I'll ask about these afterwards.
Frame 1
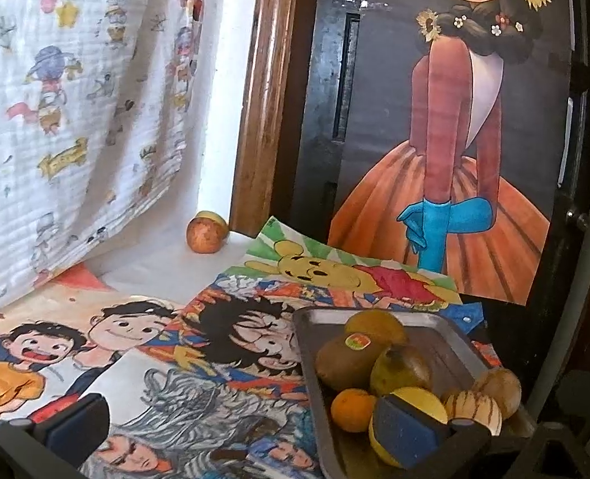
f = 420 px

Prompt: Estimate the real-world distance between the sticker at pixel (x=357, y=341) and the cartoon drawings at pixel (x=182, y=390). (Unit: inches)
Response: Looks like 5.8 inches.

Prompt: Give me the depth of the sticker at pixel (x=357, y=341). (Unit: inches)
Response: I'd say 13.3 inches.

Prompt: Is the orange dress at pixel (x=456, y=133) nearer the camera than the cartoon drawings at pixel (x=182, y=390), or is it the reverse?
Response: I'd say the cartoon drawings.

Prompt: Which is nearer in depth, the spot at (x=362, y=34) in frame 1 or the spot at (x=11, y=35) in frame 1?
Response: The spot at (x=11, y=35) in frame 1 is closest.

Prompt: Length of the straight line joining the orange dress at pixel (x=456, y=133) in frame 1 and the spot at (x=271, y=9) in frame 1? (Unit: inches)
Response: Roughly 20.4 inches in a straight line.

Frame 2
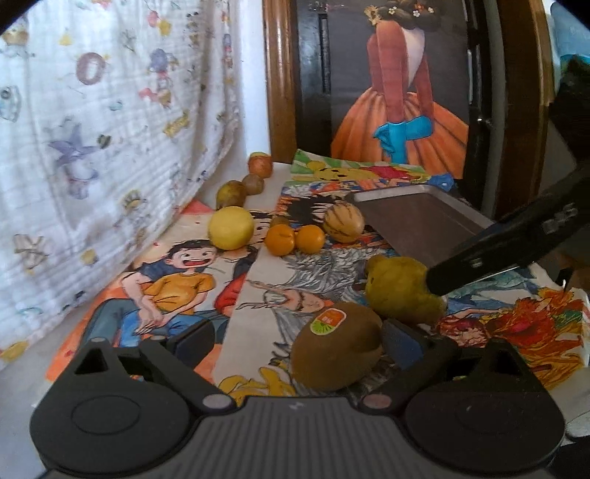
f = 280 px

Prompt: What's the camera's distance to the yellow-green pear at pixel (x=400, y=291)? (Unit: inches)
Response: 7.5 inches, roughly.

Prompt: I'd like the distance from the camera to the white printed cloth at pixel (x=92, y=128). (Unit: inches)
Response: 6.8 inches or so.

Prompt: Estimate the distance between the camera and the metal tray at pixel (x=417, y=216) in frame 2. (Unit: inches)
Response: 16.0 inches or so.

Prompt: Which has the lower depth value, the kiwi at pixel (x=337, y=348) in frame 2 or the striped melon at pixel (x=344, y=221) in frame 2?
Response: The nearer one is the kiwi.

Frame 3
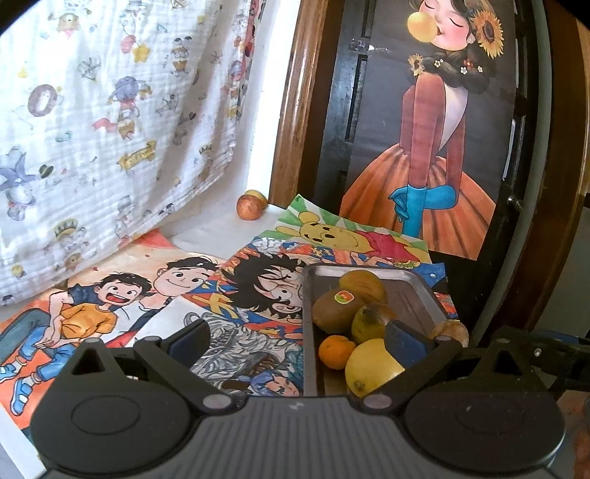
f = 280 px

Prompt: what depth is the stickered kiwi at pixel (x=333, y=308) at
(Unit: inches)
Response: Roughly 11.3 inches from the viewpoint.

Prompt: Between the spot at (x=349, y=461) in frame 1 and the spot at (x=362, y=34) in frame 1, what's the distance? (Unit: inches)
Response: Around 36.1 inches.

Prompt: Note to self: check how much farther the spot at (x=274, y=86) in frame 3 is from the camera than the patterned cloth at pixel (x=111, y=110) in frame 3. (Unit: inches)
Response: I'd say 15.0 inches.

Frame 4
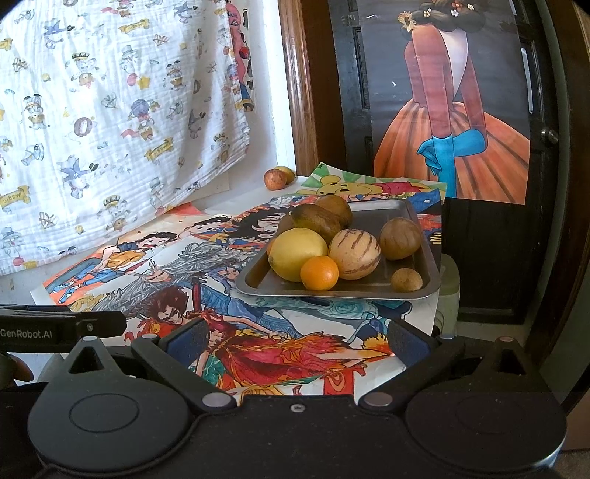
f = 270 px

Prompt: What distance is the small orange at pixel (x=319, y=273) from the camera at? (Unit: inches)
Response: I'd estimate 9.5 inches.

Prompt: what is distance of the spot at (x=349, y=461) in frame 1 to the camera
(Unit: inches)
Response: Its depth is about 9.9 inches.

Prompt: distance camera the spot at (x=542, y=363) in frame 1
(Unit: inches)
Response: Maybe 41.2 inches.

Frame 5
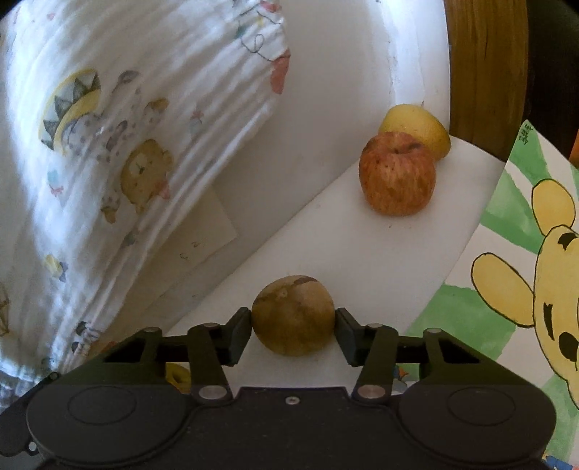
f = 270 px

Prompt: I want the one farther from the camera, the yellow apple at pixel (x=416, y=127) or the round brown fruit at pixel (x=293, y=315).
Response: The yellow apple is farther.

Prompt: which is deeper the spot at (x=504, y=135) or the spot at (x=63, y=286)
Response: The spot at (x=504, y=135).

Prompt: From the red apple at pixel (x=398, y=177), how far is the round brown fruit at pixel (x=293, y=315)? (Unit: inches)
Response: Close to 4.5 inches.

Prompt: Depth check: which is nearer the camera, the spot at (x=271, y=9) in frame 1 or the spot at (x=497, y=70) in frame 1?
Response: Should be the spot at (x=271, y=9) in frame 1.

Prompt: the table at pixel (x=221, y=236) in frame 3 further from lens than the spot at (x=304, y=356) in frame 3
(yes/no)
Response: yes

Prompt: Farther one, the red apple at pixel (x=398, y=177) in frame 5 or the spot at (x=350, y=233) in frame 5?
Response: The spot at (x=350, y=233) in frame 5.

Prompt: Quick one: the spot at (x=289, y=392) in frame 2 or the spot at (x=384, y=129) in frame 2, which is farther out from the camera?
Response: I'd go with the spot at (x=384, y=129) in frame 2.

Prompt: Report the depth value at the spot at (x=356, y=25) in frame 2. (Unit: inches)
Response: Looks like 27.3 inches.

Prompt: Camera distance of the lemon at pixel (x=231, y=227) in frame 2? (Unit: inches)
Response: The camera is 12.4 inches from the lemon at pixel (x=231, y=227) in frame 2.

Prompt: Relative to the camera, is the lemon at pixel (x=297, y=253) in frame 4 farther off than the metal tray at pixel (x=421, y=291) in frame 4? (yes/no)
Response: yes

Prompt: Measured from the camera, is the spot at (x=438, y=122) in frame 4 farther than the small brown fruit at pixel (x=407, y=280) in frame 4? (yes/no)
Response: yes

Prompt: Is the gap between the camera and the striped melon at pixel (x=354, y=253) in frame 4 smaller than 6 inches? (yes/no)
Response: no

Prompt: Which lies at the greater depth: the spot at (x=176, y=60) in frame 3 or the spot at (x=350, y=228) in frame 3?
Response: It would be the spot at (x=350, y=228) in frame 3.

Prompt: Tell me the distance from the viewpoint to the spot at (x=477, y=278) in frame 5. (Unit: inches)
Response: Looks like 6.0 inches.

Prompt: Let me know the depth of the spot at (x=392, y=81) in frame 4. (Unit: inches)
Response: About 29.8 inches.

